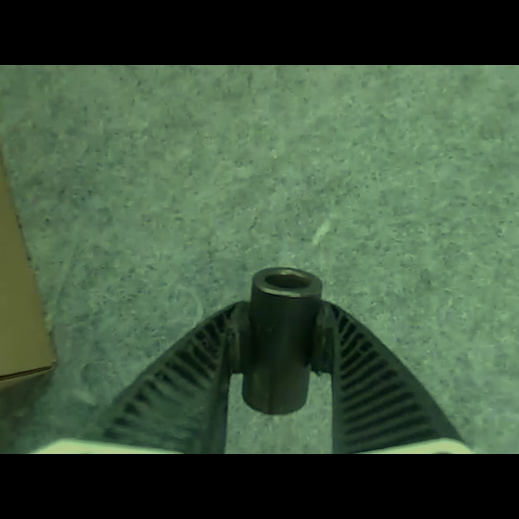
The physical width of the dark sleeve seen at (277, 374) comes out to 1.7 cm.
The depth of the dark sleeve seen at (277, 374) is 11.7 cm.
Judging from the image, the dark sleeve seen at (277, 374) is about 3.9 cm long.
